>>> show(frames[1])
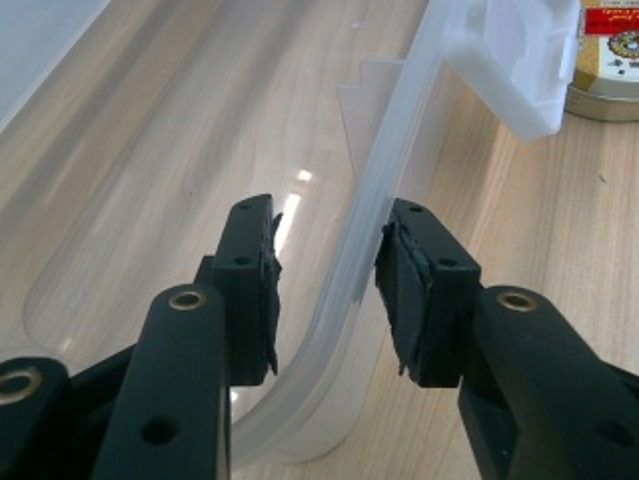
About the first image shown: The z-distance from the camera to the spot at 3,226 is 240 mm.
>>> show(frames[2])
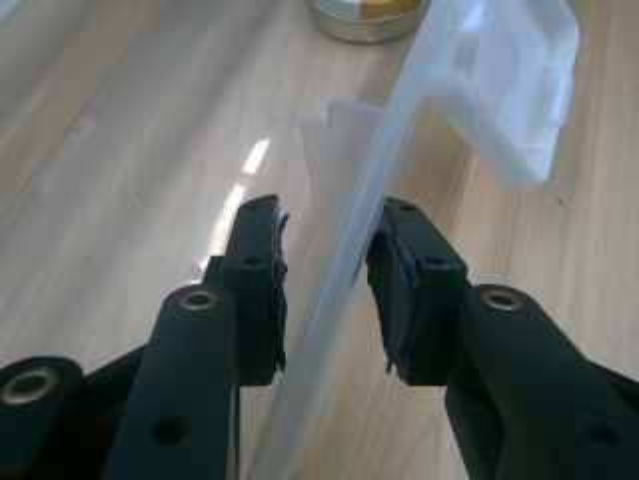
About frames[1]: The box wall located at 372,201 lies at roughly 107 mm from the camera.
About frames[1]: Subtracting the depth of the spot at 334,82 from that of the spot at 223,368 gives -183 mm.
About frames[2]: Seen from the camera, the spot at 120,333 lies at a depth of 173 mm.
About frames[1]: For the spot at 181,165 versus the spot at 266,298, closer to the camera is the spot at 266,298.
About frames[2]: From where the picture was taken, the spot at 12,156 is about 217 mm away.
